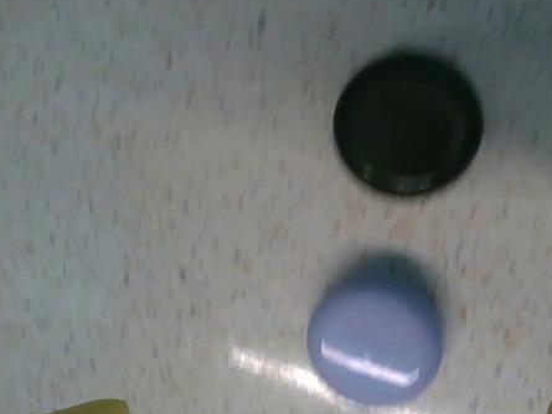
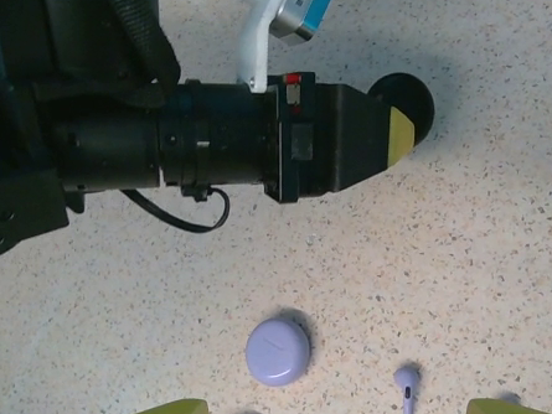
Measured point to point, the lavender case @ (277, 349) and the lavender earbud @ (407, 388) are 0.10 m apart.
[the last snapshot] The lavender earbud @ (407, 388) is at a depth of 0.31 m.
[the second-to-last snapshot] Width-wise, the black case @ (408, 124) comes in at 0.05 m.
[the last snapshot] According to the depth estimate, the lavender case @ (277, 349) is 0.35 m from the camera.
